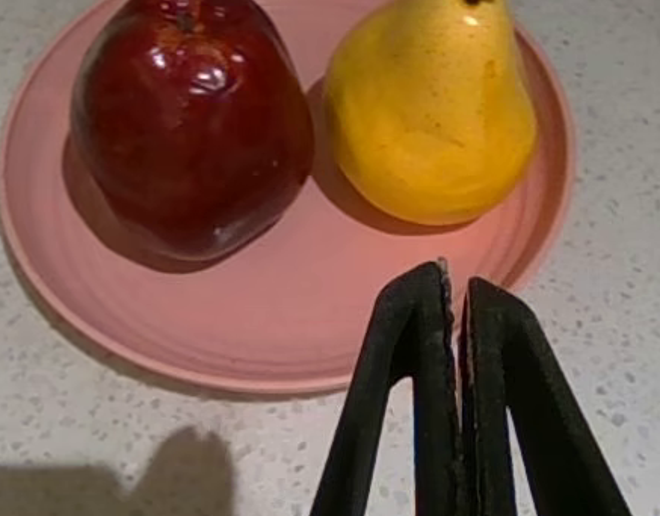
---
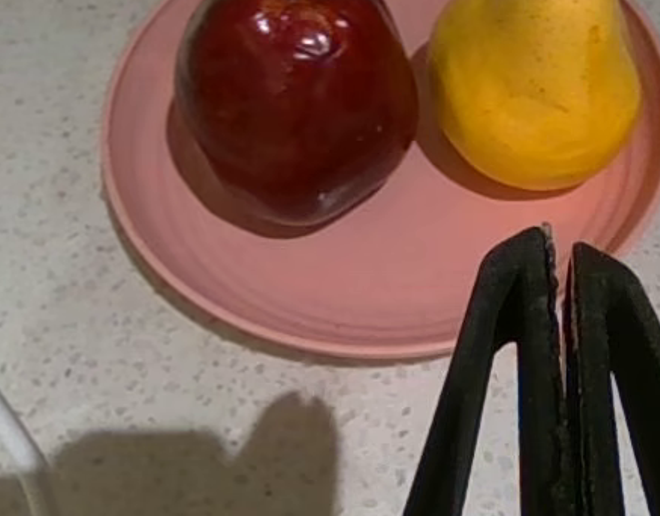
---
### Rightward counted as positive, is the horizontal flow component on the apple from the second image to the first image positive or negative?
Negative

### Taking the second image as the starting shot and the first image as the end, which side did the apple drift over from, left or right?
Right

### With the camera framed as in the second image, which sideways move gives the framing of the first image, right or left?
Right

